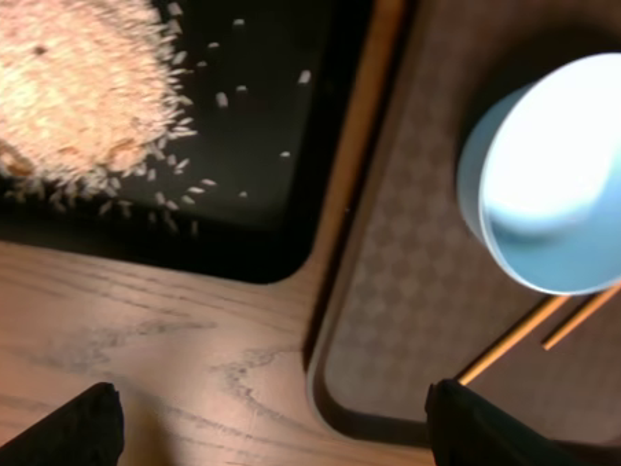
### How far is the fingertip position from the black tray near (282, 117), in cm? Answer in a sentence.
The separation between the fingertips and the black tray near (282, 117) measures 17.6 cm.

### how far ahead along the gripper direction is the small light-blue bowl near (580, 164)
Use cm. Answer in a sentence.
Moving straight along its axis, the tool tip reaches the level of the small light-blue bowl near (580, 164) after 18.9 cm.

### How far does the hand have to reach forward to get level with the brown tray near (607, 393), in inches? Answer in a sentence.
Moving straight along its axis, the tool tip reaches the level of the brown tray near (607, 393) after 6.8 in.

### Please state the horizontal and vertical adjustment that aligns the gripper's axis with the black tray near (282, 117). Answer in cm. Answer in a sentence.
In the tool frame, pointing the fingers straight at the black tray near (282, 117) calls for a shift of 0.6 cm to the right and 3.0 cm up.

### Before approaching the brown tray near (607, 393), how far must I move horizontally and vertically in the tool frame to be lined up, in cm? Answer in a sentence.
The alignment correction needed for the brown tray near (607, 393) in the gripper's own frame is 24.6 cm to the right and 16.5 cm down.

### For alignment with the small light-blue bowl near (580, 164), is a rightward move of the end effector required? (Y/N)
Y.

